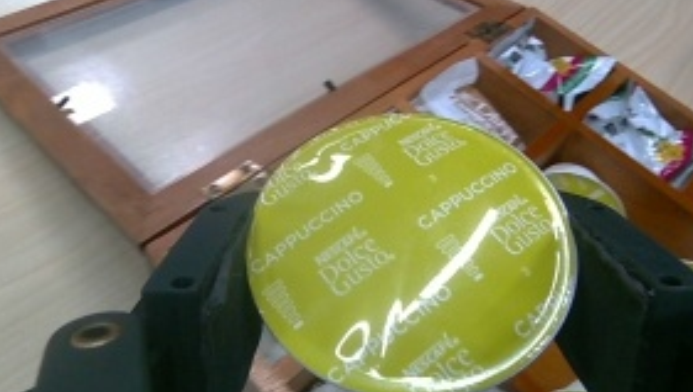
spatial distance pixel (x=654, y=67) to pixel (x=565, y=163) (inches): 7.5
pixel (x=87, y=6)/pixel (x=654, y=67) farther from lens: pixel (x=654, y=67)
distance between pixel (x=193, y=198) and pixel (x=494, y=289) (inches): 5.7
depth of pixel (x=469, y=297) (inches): 3.3
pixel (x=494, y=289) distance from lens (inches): 3.3
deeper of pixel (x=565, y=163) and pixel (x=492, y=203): pixel (x=565, y=163)
